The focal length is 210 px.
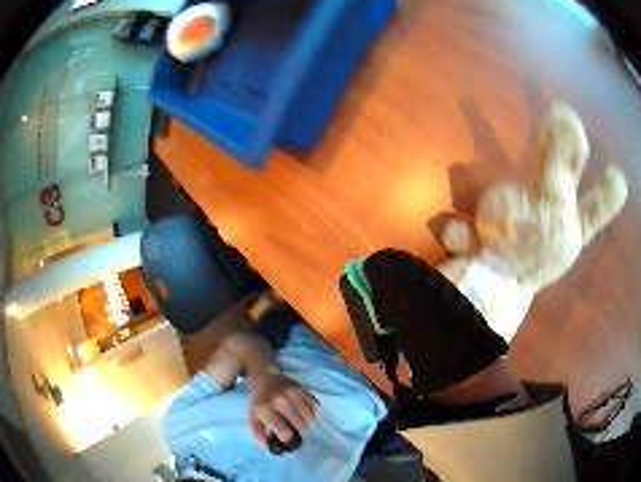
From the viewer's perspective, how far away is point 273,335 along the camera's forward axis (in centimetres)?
49.1

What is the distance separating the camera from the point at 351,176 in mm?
210

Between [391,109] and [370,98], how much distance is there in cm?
2.6

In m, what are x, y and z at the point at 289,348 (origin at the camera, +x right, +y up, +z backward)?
(-0.080, -0.272, -0.472)

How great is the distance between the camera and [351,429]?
32.9 cm

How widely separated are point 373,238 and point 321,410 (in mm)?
384

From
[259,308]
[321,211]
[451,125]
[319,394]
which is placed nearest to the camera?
[451,125]

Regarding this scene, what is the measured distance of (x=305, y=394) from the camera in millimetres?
267

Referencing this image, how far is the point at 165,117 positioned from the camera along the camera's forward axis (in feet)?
1.316

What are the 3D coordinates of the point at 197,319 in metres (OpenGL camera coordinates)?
(-0.373, -0.226, -0.530)

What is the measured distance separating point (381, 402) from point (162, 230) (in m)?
0.826

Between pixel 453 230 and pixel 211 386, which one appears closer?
pixel 453 230

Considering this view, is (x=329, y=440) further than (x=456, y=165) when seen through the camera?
Yes

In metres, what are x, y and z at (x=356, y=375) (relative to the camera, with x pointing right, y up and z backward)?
(0.086, -0.312, -0.409)

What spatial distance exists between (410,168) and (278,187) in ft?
0.543

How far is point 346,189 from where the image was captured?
21.7 centimetres

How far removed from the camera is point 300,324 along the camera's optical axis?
53.6cm

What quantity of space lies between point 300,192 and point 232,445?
1.536 feet

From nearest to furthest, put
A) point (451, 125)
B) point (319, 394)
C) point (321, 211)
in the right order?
1. point (451, 125)
2. point (321, 211)
3. point (319, 394)

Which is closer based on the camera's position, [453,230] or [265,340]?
[453,230]

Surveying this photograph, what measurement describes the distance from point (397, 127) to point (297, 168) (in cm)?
12.3

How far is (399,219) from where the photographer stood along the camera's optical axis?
19.1 centimetres

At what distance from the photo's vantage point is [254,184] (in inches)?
11.42
